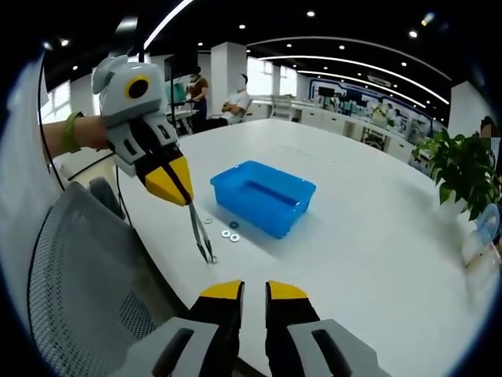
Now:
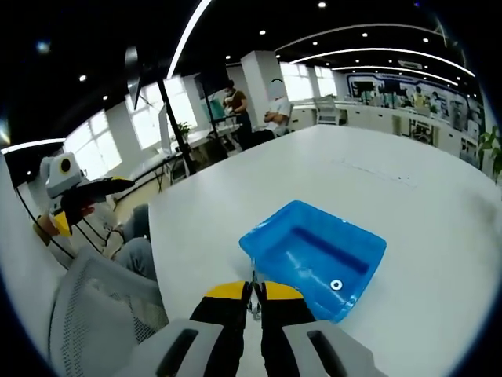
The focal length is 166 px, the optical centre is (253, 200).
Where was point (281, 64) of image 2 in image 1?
[249, 59]
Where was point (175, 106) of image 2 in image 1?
hidden
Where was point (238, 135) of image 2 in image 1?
[192, 120]
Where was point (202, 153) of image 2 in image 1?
hidden
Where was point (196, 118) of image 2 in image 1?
hidden
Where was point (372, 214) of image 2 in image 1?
[307, 179]
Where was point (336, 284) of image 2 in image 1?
hidden
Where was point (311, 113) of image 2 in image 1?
[266, 108]
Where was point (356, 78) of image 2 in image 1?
[319, 84]
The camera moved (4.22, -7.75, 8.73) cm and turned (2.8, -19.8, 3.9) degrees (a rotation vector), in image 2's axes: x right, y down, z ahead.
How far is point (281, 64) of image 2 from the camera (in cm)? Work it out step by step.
Same point in image 1: (249, 59)
Lens distortion: too large to triangulate
Depth ≈ 396.3 cm
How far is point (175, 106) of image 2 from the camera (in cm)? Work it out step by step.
Same point in image 1: hidden, so can't triangulate
Depth ≈ 341.5 cm
